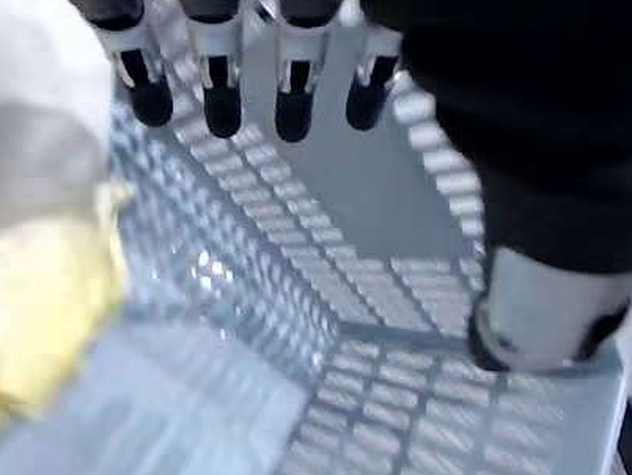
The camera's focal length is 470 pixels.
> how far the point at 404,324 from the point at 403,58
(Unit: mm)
Close to 297 millimeters.
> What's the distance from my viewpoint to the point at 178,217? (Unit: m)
It's 0.283 meters away.
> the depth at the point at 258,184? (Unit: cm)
Estimated at 28.4 centimeters.
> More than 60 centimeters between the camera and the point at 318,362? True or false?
False
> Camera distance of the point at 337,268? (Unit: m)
0.325 meters, roughly.
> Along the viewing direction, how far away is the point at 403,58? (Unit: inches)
Its depth is about 2.4 inches.
